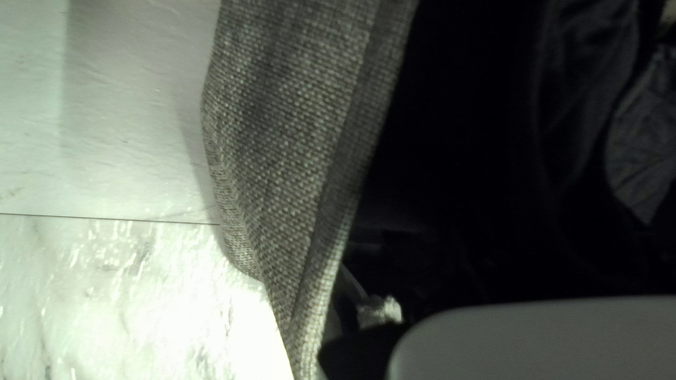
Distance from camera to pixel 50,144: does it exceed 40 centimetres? no
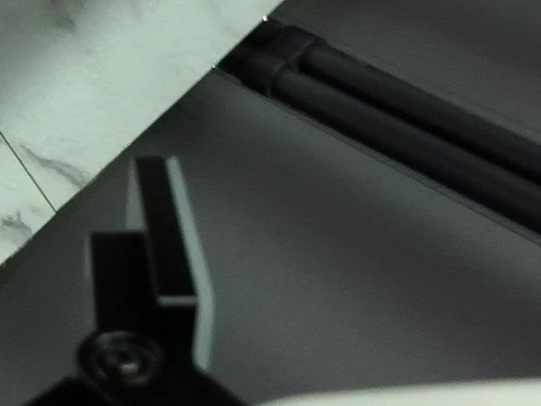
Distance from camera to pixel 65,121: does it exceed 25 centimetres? yes
